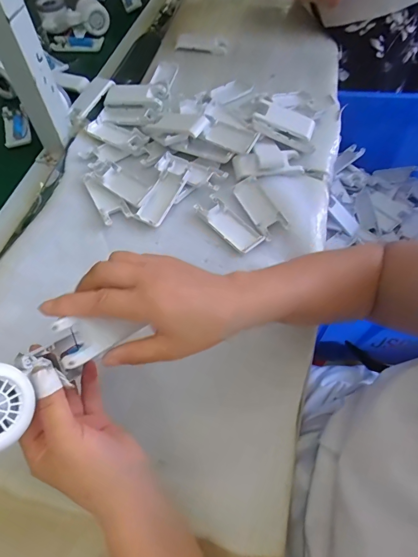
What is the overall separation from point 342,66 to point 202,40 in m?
0.291

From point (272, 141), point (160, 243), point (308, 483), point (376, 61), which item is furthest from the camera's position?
point (376, 61)

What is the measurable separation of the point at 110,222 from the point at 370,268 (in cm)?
32.7

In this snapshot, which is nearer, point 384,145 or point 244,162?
point 244,162

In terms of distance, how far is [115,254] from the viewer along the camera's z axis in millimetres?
281

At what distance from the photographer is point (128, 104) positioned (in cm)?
60.0

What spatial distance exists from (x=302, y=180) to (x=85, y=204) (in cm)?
31.8

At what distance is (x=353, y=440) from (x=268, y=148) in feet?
1.297

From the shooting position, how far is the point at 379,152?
0.814 metres

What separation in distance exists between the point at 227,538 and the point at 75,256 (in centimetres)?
35.8

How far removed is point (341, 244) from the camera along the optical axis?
2.417ft

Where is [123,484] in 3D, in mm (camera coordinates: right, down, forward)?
(-60, 144, 247)

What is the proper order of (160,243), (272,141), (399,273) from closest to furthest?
(399,273), (160,243), (272,141)

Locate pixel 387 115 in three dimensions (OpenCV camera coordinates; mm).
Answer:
(374, -341, 740)

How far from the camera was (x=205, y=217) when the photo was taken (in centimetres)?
48.6

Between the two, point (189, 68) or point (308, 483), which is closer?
point (308, 483)

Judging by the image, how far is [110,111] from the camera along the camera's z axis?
609mm

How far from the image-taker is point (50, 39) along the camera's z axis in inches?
29.71

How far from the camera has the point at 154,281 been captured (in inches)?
10.48

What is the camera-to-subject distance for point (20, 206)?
1.641ft

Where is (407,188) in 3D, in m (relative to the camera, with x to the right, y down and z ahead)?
(0.472, -0.214, 0.840)

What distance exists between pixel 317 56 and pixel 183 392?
0.699m
